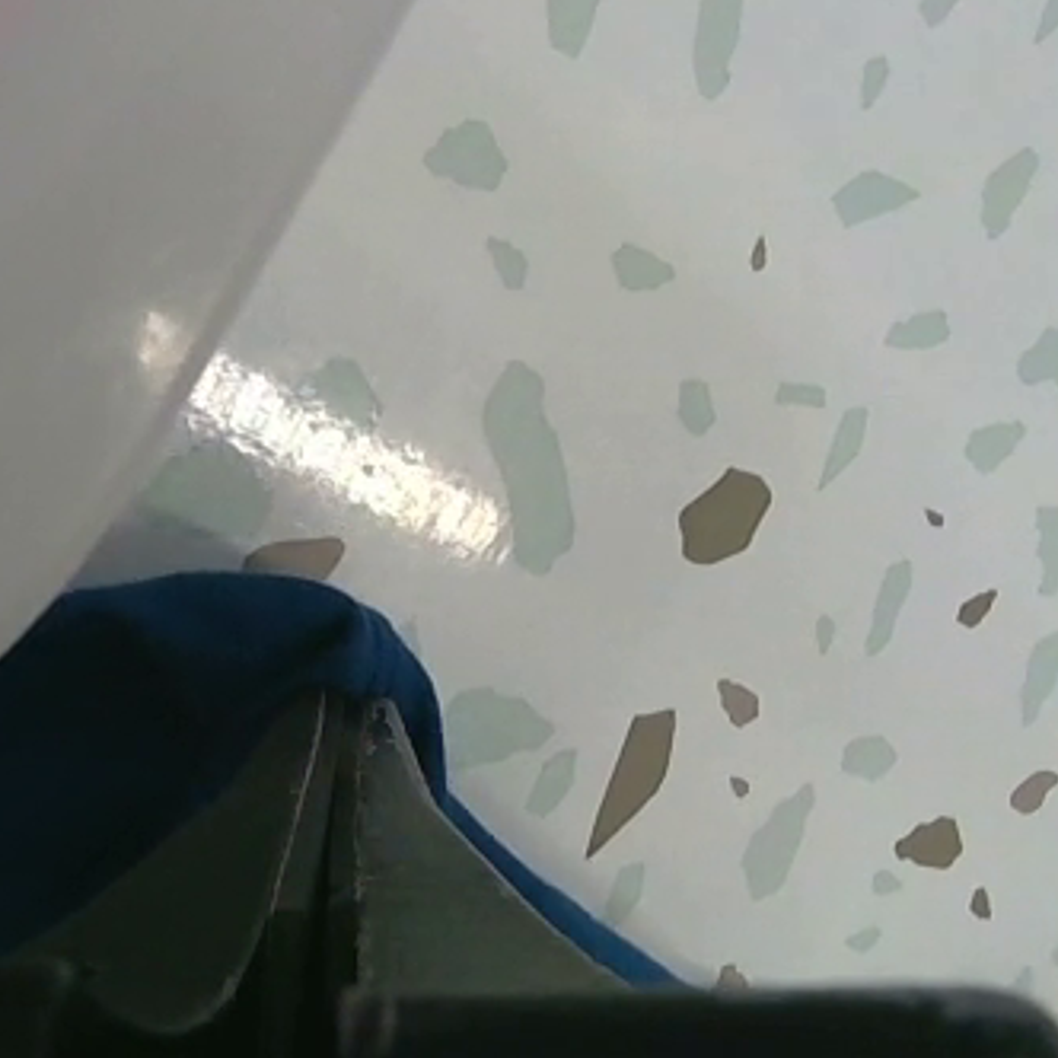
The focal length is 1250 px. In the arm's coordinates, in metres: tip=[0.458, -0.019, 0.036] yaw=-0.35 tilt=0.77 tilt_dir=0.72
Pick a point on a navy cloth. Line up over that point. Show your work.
Navy cloth: at (119, 718)
Spot straight below the gripper: (287, 673)
Offset right in the image ≈ -0.022 m
Offset up in the image ≈ -0.003 m
Image right, in the arm's axes = (cos(yaw), sin(yaw)) = (cos(-0.35), sin(-0.35)) = (0.939, -0.343)
Image up, in the arm's axes = (-sin(yaw), cos(yaw)) = (0.343, 0.939)
Move = offset right × image right + offset up × image up = -0.022 × (0.939, -0.343) + (-0.003) × (0.343, 0.939) = (-0.022, 0.005) m
Target = tip + move = (0.458, -0.019) + (-0.022, 0.005) = (0.436, -0.014) m
Length of the move = √((-0.022)² + 0.005²) = 0.023 m
Lined up before the move (within 0.02 m)? 0.023 ≥ 0.02, so no
